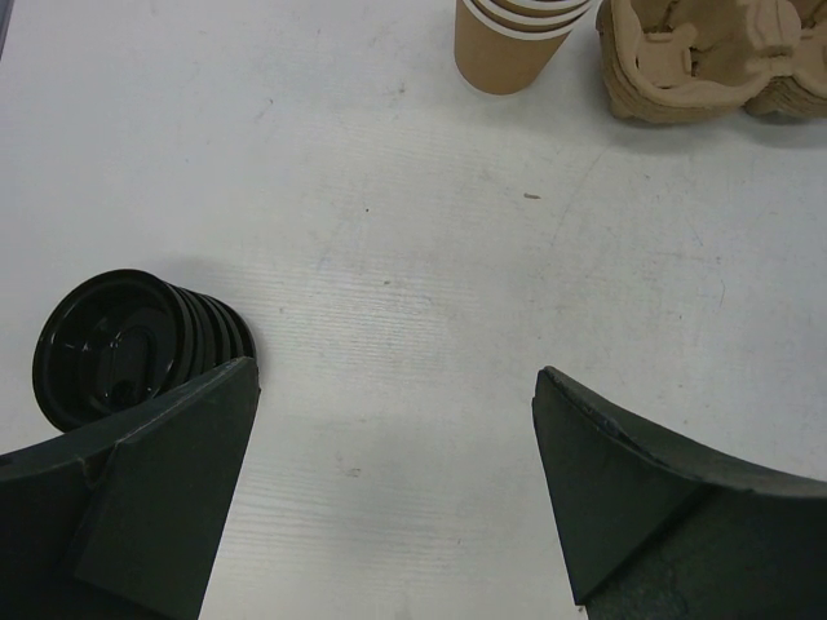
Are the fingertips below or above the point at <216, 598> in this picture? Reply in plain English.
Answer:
The fingertips appear above the point at <216, 598> in the picture.
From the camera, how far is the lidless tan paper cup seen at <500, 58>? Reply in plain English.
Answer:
The distance from the camera to the lidless tan paper cup seen at <500, 58> is 320 millimeters.
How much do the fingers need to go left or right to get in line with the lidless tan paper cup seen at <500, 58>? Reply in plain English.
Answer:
For the fingers to line up with the lidless tan paper cup seen at <500, 58>, the hand should shift 58 millimeters to the right.
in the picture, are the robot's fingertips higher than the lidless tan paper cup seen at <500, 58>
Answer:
No.
